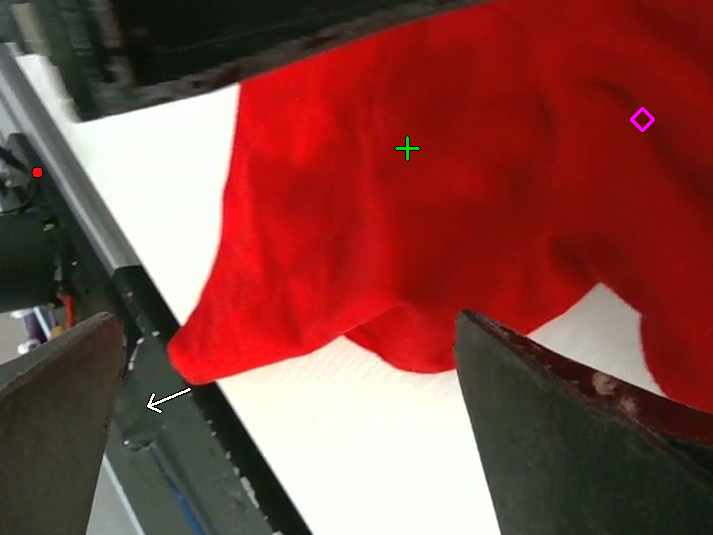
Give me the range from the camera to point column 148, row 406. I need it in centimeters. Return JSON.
{"value_cm": 31.9}
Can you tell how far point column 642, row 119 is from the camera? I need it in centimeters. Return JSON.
{"value_cm": 14.3}
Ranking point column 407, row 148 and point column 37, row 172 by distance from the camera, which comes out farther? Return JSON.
{"value": "point column 37, row 172"}
